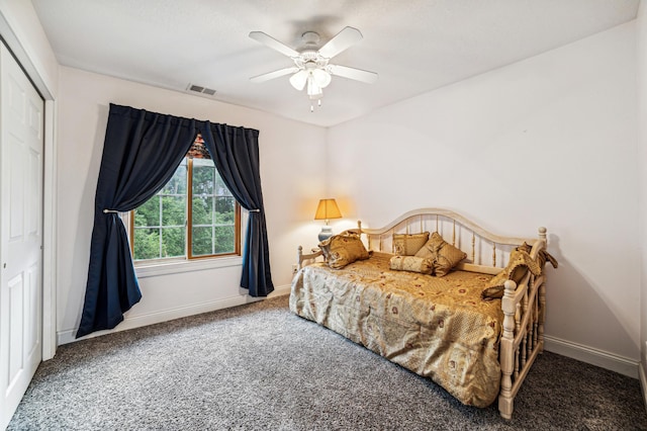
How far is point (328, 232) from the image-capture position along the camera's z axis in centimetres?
418

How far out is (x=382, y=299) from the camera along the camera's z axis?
2410 millimetres

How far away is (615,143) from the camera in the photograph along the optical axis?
2168 millimetres

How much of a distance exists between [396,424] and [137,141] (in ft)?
10.6

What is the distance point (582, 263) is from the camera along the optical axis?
2.31 meters

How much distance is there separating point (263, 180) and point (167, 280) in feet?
5.45

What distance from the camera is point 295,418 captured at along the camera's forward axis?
5.63 feet

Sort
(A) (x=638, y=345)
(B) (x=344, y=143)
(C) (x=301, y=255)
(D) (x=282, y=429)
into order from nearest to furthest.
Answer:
1. (D) (x=282, y=429)
2. (A) (x=638, y=345)
3. (C) (x=301, y=255)
4. (B) (x=344, y=143)

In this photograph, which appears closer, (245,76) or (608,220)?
(608,220)

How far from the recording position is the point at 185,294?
10.9ft

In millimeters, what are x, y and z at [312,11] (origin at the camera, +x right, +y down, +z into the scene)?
(-70, -1351, 1942)

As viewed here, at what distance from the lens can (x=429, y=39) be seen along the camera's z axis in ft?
7.47

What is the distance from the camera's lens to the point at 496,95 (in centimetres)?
277

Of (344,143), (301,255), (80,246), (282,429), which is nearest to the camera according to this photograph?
(282,429)

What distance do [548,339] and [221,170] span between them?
3.63 metres

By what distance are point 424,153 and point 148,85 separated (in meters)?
3.10

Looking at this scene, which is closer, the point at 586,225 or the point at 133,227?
the point at 586,225

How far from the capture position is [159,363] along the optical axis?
232 centimetres

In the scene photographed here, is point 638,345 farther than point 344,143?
No

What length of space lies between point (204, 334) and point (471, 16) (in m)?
3.43

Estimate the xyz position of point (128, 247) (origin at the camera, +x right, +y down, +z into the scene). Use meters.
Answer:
(-1.92, 0.31, 2.88)

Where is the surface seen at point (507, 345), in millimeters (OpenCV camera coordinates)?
(1074, 756, 1705)

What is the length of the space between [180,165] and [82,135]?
0.90 m
